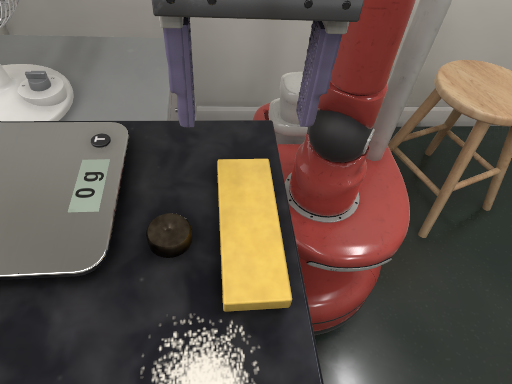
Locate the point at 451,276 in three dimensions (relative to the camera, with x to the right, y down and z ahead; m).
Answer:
(0.608, 0.263, 1.181)

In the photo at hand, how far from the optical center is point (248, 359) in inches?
10.15

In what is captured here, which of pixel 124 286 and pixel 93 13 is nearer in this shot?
pixel 124 286

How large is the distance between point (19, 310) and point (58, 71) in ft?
1.912

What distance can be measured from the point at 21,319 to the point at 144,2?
115.1cm

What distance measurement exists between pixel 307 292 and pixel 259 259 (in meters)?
0.672

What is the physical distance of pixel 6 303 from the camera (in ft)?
0.889

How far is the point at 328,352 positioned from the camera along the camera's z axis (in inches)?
39.47

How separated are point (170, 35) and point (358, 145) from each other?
1.642 ft

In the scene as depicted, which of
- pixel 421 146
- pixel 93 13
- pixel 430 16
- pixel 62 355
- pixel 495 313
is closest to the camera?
pixel 62 355

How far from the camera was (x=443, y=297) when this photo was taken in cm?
113.1

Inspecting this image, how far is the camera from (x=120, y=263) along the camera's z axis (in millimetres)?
298

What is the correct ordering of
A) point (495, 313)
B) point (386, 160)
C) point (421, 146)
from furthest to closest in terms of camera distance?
point (421, 146) > point (495, 313) > point (386, 160)

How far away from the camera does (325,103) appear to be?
2.119 feet

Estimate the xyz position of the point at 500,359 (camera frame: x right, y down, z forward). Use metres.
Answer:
(0.658, 0.451, 1.023)

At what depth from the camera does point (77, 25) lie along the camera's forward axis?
1.211m

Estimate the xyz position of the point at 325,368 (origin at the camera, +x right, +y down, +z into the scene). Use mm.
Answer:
(178, 453, 976)

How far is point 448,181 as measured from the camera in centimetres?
114.1

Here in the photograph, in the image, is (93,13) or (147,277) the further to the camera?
(93,13)

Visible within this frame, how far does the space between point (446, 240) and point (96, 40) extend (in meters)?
1.183

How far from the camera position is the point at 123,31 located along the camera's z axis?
48.80 inches

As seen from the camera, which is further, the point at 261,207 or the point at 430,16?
the point at 430,16

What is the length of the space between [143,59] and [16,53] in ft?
0.802
